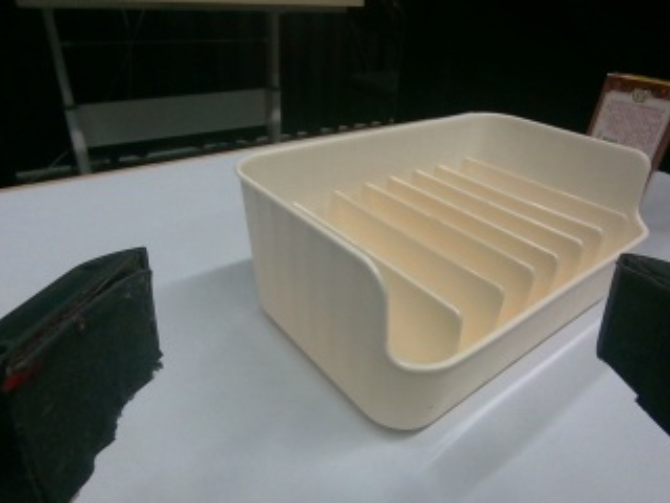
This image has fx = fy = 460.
Prompt: Which is the far one, the spot at [564, 365] or the spot at [114, 116]?
Response: The spot at [114, 116].

Prompt: How far is the spot at [32, 170] from where the picture was taken? Answer in centimetres.
Response: 150.2 centimeters.

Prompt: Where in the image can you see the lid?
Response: I'd need a view that shows the lid, and this one doesn't.

Prompt: Give a pixel on the tray, and its distance along the optical axis in centimetres.
Response: [436, 263], 22.6 centimeters

